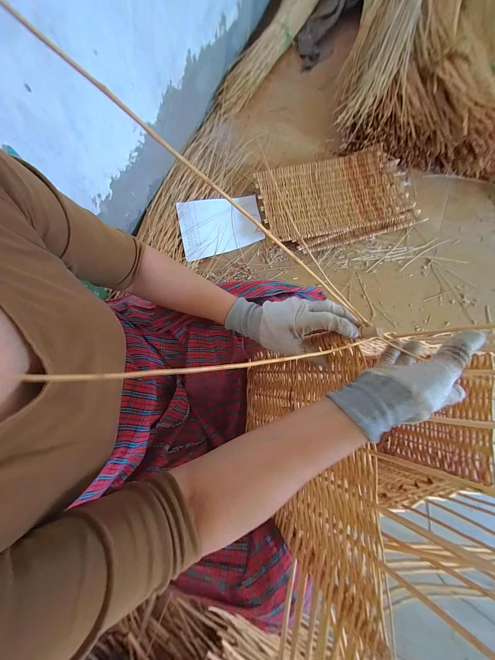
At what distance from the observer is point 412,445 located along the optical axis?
683mm

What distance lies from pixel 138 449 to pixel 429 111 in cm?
145.5

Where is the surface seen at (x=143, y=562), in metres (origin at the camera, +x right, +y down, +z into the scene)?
(-0.084, 0.187, 0.180)

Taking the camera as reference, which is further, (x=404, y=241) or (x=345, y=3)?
(x=345, y=3)

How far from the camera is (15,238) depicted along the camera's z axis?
0.599 ft

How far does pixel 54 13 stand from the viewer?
0.470 meters

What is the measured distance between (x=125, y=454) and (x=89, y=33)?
946 mm

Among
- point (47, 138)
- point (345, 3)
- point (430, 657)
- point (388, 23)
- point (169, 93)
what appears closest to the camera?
point (47, 138)

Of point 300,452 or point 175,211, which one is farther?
point 175,211

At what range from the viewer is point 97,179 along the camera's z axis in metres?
0.690

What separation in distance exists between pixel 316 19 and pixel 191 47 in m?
0.867

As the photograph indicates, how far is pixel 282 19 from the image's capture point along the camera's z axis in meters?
1.084

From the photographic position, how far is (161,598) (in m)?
0.649

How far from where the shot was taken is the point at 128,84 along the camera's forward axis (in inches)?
26.56

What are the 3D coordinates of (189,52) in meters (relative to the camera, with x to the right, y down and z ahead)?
(-0.219, -1.044, 0.838)

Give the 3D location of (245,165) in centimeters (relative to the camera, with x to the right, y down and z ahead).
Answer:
(-0.7, -75.9, 102.4)

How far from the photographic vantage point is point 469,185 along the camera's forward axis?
96.7 cm

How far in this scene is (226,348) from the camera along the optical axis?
0.448 meters

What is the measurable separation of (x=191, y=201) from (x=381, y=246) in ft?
2.712

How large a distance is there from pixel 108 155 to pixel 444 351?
973 mm

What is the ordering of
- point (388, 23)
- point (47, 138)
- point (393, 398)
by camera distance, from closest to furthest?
point (393, 398), point (47, 138), point (388, 23)

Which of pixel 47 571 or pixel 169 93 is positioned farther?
pixel 169 93

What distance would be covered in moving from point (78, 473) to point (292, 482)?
0.199 m
